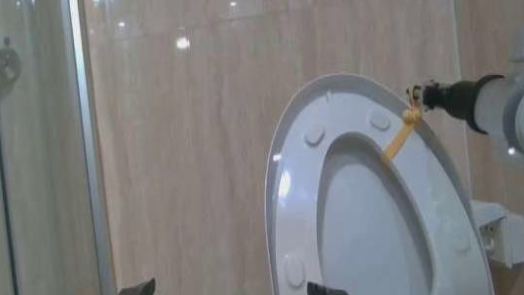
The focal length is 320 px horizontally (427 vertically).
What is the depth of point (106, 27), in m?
0.922
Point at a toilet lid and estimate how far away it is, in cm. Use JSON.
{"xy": [364, 225], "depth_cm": 64.7}
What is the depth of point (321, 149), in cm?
63.8
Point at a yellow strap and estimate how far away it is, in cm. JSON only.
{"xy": [412, 115], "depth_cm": 61.6}
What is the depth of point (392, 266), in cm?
63.1
